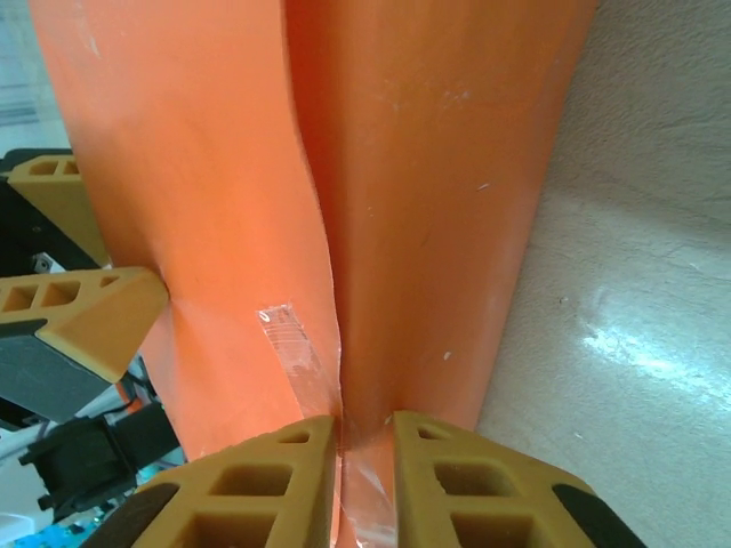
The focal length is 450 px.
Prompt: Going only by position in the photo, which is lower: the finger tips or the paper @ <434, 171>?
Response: the finger tips

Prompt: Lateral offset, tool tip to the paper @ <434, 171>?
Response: right 1.1 cm

